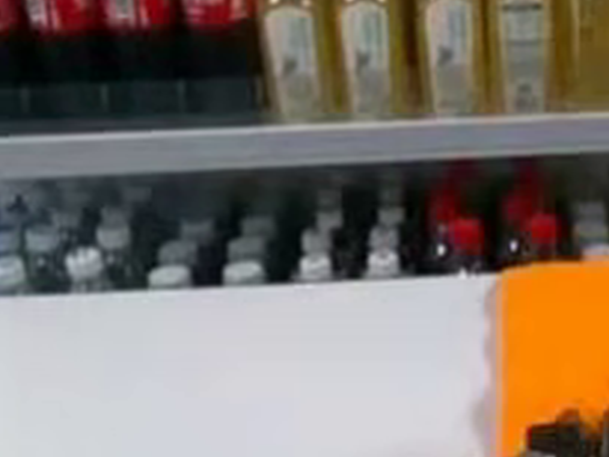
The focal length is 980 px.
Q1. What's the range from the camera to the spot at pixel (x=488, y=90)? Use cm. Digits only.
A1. 92.6

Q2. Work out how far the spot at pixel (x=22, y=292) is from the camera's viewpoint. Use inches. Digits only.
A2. 41.0

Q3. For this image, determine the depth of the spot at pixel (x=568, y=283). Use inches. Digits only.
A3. 14.9

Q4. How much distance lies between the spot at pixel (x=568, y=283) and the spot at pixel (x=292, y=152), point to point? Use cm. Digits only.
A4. 57.6

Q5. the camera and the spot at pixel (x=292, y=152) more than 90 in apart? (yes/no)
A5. No.

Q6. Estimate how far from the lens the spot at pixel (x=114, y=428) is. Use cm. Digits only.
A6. 33.6

